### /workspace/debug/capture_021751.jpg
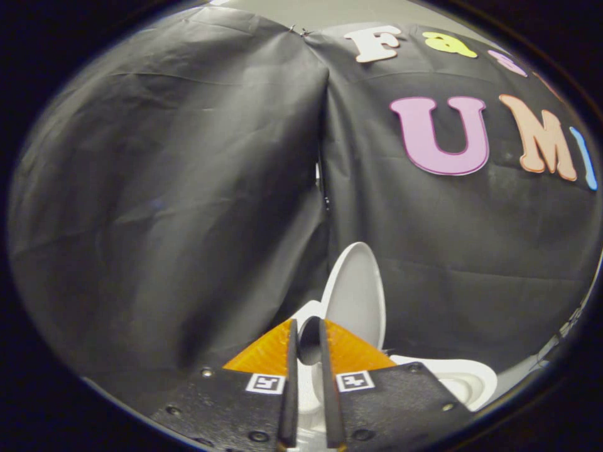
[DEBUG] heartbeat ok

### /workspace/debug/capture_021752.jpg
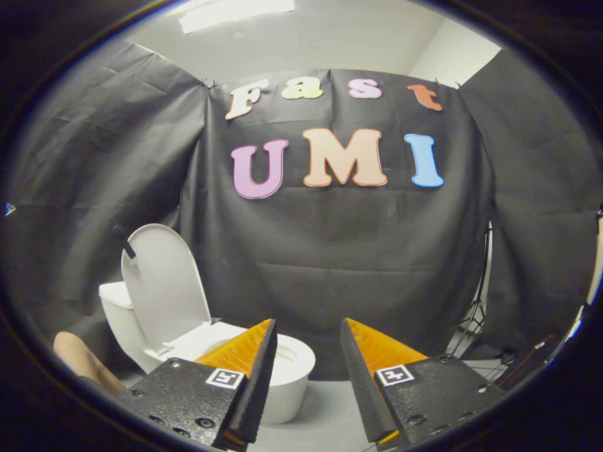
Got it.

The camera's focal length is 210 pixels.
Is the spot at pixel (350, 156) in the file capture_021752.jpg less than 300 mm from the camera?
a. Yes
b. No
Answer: b
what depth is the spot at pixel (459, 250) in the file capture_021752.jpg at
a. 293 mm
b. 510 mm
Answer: b
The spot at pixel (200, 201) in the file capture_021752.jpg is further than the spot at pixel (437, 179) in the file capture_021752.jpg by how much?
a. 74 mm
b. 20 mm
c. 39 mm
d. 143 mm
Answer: d
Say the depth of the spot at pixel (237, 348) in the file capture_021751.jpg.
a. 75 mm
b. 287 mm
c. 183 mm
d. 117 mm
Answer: b
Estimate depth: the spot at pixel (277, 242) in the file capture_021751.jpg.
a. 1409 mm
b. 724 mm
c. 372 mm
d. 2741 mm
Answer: c
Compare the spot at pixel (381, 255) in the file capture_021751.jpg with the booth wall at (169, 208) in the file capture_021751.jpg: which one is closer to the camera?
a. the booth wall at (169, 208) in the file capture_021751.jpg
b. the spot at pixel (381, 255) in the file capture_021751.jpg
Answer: a
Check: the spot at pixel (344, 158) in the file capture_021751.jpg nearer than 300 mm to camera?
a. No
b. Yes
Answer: a
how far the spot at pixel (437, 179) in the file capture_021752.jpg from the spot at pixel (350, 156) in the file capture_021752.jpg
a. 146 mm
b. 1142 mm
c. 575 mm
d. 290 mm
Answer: d
